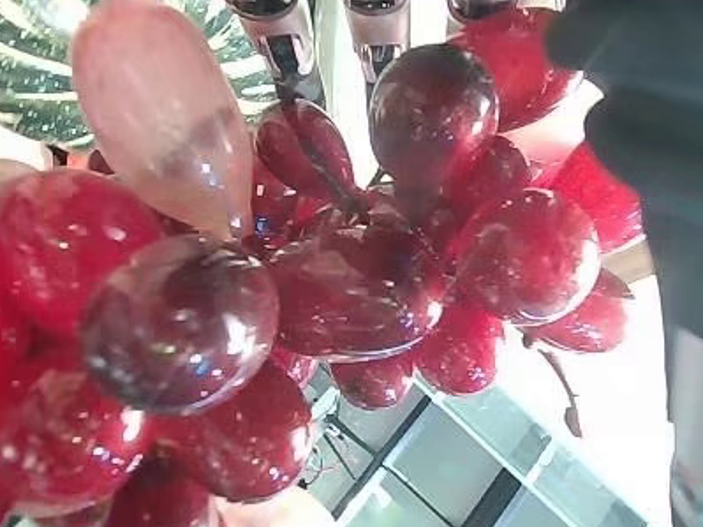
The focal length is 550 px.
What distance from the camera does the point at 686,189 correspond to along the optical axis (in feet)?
0.162

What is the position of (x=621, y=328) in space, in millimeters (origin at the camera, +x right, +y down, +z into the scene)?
(46, 11, 89)

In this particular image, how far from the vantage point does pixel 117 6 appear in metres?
0.097

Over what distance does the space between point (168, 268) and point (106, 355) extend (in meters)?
0.013

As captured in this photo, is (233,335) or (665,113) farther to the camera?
(233,335)

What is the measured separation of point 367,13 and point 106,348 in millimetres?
88

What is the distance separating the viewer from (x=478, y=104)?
0.086 m

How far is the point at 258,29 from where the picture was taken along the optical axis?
11.7cm

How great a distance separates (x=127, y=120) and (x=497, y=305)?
68 millimetres

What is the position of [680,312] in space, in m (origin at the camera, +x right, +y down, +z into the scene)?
(0.036, 0.006, 0.057)

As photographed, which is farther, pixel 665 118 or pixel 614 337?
pixel 614 337

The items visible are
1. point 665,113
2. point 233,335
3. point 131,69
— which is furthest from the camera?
point 131,69

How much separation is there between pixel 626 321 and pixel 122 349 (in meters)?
0.077

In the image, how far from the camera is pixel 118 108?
97 mm

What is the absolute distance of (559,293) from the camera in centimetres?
7.5

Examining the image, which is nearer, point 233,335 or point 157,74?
point 233,335

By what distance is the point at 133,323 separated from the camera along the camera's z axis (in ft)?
0.234

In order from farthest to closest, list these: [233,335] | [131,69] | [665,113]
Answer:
[131,69]
[233,335]
[665,113]

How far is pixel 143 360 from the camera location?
71mm

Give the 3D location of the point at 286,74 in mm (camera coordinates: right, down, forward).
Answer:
(-15, -43, 129)

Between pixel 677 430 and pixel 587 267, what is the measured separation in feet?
0.079

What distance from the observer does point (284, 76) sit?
0.424 ft

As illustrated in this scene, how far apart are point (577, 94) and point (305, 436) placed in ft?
0.270
